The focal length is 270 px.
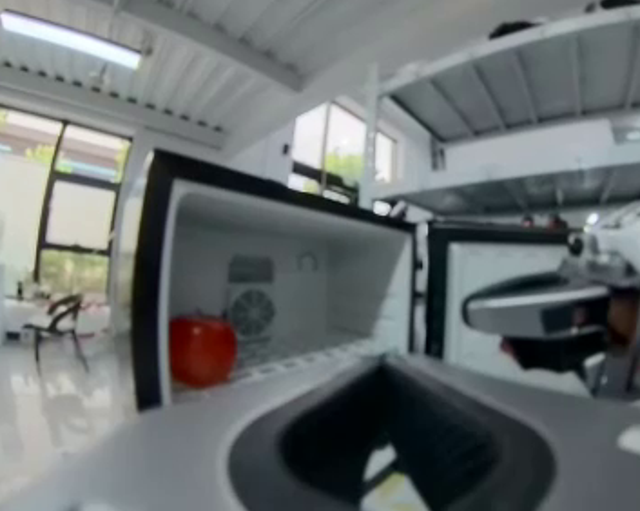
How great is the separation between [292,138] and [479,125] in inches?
150.43

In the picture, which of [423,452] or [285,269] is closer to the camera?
[423,452]

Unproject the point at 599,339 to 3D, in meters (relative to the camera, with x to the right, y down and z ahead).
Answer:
(0.206, 0.074, 0.141)

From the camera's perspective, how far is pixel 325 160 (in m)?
4.710

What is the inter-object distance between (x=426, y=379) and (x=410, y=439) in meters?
0.025

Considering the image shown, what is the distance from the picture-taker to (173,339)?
0.264 m

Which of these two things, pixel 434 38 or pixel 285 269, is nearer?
pixel 285 269

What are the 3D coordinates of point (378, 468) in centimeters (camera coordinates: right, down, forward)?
(8.1, 36.3, 40.3)

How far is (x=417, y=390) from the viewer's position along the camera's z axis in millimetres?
89

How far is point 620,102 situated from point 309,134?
446.1cm

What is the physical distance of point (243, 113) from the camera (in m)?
3.165

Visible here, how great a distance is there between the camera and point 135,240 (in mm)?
210

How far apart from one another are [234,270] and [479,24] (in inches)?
72.12

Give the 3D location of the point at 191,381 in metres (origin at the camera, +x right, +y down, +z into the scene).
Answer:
(-0.133, 0.128, 0.268)

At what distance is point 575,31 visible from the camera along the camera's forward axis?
39.5 cm

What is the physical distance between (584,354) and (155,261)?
347 mm

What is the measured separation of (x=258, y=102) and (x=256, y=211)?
3153 millimetres

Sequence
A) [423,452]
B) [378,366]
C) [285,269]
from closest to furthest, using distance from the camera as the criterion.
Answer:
1. [423,452]
2. [378,366]
3. [285,269]

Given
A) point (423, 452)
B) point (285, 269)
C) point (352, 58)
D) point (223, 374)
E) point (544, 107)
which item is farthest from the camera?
point (352, 58)

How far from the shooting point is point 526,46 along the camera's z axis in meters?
0.526

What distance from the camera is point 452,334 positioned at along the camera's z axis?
419 millimetres

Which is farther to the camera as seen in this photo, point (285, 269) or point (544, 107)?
point (544, 107)

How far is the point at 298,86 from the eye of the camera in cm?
227.9
